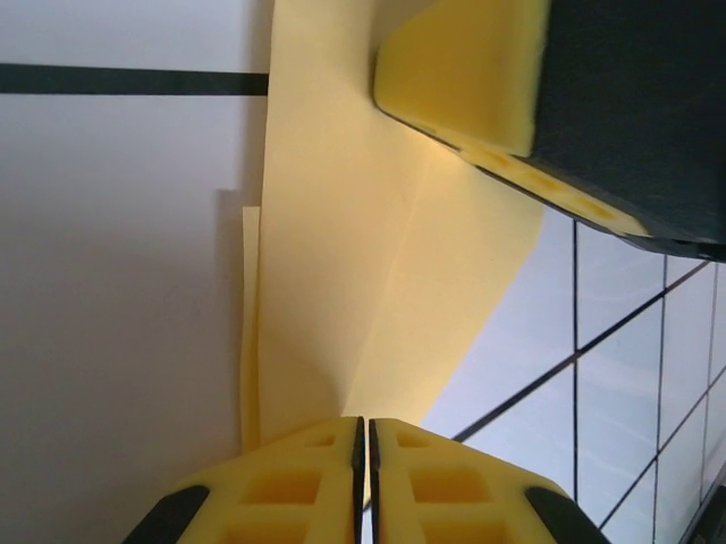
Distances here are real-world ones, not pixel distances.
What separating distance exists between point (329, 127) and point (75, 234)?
5.2cm

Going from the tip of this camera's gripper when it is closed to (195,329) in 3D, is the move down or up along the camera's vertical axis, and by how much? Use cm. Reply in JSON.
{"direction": "up", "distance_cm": 2.4}

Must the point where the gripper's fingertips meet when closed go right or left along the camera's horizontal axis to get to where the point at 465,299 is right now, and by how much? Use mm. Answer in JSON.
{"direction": "right", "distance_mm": 29}

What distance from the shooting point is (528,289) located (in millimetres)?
151

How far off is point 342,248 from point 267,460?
0.047m

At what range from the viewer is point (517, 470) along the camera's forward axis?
6.9 centimetres

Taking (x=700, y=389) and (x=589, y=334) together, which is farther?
(x=700, y=389)

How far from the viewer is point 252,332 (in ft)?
0.291

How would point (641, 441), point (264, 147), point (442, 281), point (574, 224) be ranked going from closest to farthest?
point (264, 147), point (442, 281), point (574, 224), point (641, 441)

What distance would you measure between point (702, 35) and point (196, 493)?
0.322 feet

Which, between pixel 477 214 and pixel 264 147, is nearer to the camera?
pixel 264 147

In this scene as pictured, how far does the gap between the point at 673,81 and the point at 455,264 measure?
6.8 cm

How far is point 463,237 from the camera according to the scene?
126 millimetres

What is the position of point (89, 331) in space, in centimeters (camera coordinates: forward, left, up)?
(7.1, 4.3, -0.9)

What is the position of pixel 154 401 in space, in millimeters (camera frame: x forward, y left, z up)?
(78, 36, -22)

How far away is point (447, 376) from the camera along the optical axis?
12.9cm

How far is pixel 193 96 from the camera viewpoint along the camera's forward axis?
3.01 inches

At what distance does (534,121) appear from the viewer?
72 millimetres

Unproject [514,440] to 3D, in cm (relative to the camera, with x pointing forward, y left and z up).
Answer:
(15.6, -5.4, -5.8)

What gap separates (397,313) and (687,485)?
33.3 centimetres

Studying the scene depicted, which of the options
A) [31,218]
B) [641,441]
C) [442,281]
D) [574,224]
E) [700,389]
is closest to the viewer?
[31,218]

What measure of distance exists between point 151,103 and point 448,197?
0.246ft

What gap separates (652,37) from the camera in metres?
0.066

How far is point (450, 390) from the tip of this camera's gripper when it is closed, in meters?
0.044

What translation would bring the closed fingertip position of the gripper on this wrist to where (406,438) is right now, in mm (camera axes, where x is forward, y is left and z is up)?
(-12, -7, 5)

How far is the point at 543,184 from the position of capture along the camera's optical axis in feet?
0.294

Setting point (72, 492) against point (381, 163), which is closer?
point (72, 492)
